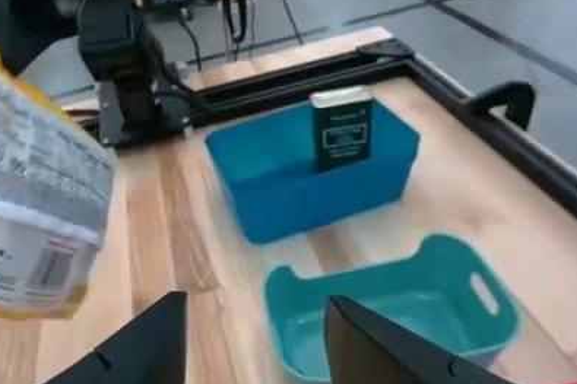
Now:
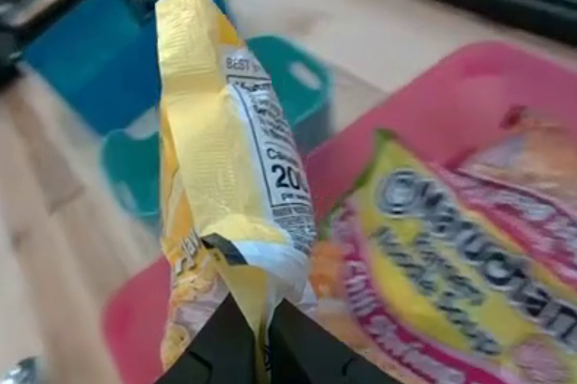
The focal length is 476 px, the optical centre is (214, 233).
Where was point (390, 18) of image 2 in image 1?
[568, 253]
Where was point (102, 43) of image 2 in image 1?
[275, 148]
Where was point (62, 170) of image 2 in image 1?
[199, 253]
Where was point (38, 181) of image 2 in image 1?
[174, 254]
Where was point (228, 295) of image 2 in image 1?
moved
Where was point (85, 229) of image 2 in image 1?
[209, 328]
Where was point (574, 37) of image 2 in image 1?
out of view
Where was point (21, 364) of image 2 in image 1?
out of view
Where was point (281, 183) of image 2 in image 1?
moved
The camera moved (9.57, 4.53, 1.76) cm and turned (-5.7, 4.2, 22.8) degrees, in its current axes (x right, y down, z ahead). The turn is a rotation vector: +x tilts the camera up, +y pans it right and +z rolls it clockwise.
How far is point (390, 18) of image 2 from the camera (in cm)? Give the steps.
In image 1: (568, 253)
Lens distortion: small
With the camera's turn undone = (568, 253) rotated by (5.7, -4.2, -22.8) degrees = (494, 80)
Parallax in x = 494 - 390 = 104 px
Pixels from centre = 494 - 214 = 280 px
Depth = (focal length * move right - pixels from centre * move ahead) / parallax = (476 * 9.57 - 280 * 1.76) / 104 = (4555.32 - 492.8) / 104 = 4062.52 / 104 = 39.1 cm
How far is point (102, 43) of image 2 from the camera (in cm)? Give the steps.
In image 1: (275, 148)
Lens distortion: small
With the camera's turn undone = (275, 148) rotated by (5.7, -4.2, -22.8) degrees = (194, 89)
Parallax in x = 194 - 102 = 92 px
Pixels from centre = 194 - 214 = -20 px
Depth = (focal length * move right - pixels from centre * move ahead) / parallax = (476 * 9.57 - (-20) * 1.76) / 92 = (4555.32 - (-35.2)) / 92 = 4590.52 / 92 = 49.9 cm
